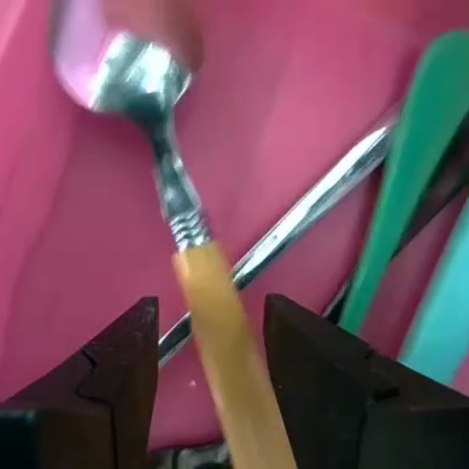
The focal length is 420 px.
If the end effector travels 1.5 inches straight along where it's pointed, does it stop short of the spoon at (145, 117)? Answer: nope
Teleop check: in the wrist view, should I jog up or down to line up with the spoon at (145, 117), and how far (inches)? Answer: up: 1.9 inches
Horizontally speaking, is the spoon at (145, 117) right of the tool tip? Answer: nope
